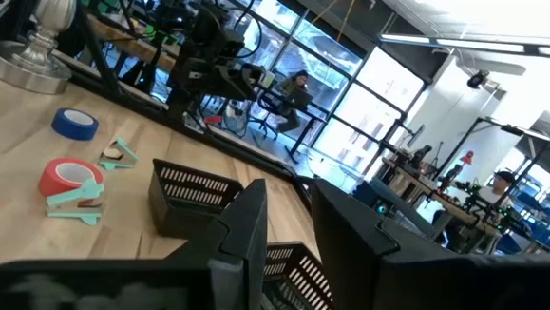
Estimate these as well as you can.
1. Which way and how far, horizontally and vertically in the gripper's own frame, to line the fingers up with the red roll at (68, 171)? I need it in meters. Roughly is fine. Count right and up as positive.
(-0.25, -0.10)
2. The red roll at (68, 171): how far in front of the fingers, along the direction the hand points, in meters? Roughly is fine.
0.24
